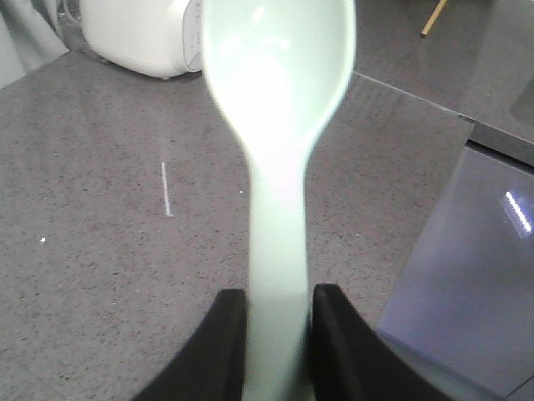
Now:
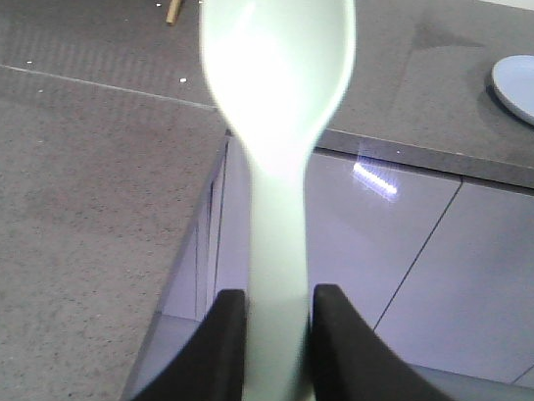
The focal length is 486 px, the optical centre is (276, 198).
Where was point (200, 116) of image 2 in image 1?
[445, 119]
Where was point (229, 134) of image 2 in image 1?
[465, 142]
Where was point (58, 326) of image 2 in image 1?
[324, 256]
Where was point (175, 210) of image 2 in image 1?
[420, 193]
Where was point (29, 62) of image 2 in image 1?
hidden
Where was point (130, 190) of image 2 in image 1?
[383, 167]
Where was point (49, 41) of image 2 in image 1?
hidden
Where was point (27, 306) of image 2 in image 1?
hidden
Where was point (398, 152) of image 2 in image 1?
out of view
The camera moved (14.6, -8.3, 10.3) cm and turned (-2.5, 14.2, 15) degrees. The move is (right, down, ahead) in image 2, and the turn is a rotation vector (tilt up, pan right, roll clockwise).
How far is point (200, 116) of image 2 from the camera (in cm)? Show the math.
Same point in image 1: (445, 119)
Lens distortion: small
Without the rotation = (445, 119) rotated by (2.5, -14.2, -15) degrees = (293, 77)
Disparity in x = 293 - 200 = 93 px
Pixels from centre = 293 - 276 = 17 px
Depth = (focal length * move right - pixels from centre * move ahead) / disparity = (486 * 14.6 - 17 * 10.3) / 93 = (7095.6 - 175.1) / 93 = 6920.5 / 93 = 74.4 cm
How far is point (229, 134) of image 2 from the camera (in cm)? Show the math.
Same point in image 1: (465, 142)
Lens distortion: small
Without the rotation = (465, 142) rotated by (2.5, -14.2, -15) degrees = (316, 95)
Disparity in x = 316 - 229 = 87 px
Pixels from centre = 316 - 276 = 40 px
Depth = (focal length * move right - pixels from centre * move ahead) / disparity = (486 * 14.6 - 40 * 10.3) / 87 = (7095.6 - 412) / 87 = 6683.6 / 87 = 76.8 cm
